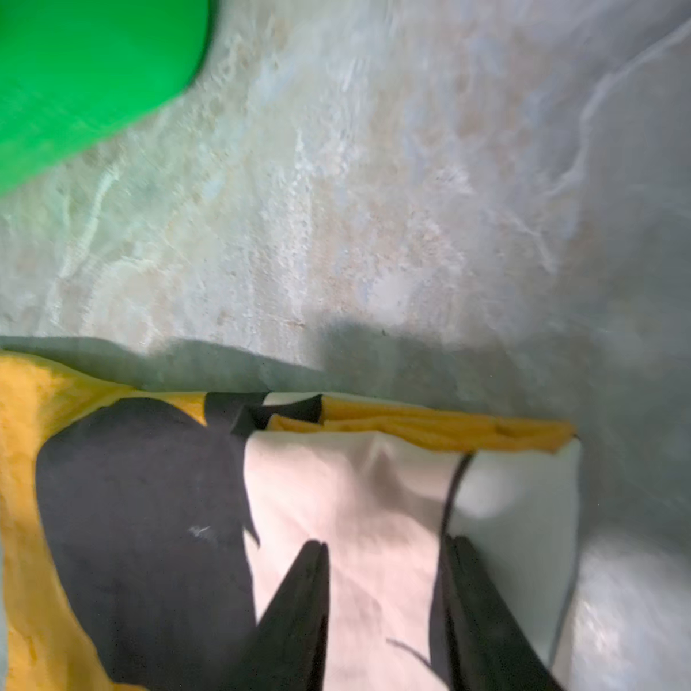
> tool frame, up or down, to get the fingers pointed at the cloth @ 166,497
Down
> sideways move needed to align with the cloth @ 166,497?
Left by 0.083 meters
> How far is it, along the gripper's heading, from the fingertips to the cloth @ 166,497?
About 0.048 meters
